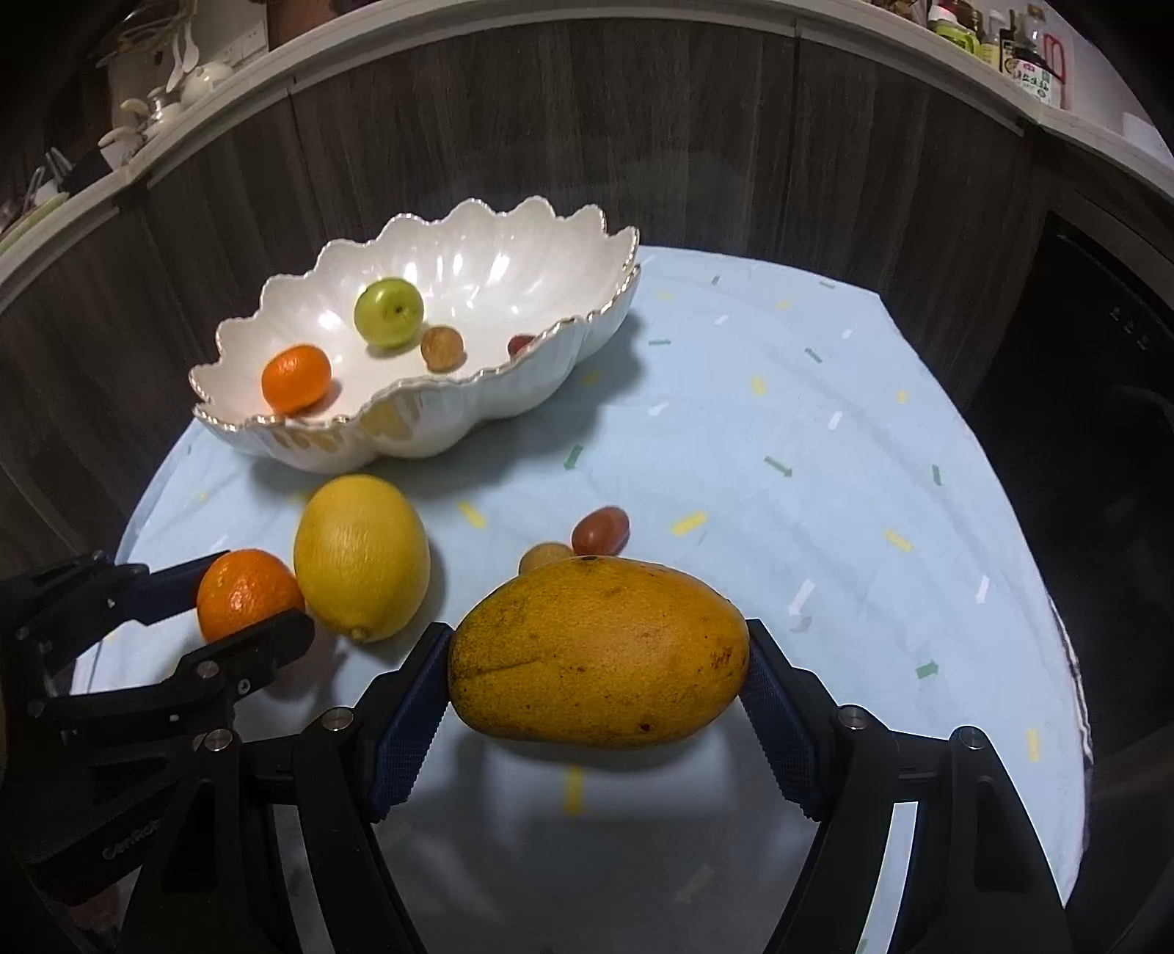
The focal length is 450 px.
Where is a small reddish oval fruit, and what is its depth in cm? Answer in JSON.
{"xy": [601, 534], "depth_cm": 16.9}
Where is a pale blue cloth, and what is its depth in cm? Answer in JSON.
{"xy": [760, 398], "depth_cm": 23.3}
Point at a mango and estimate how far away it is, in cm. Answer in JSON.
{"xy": [588, 650], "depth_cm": 9.2}
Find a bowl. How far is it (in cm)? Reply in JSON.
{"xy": [527, 269], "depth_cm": 30.5}
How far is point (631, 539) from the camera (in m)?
0.18
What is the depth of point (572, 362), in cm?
18.8
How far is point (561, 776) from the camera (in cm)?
12.6
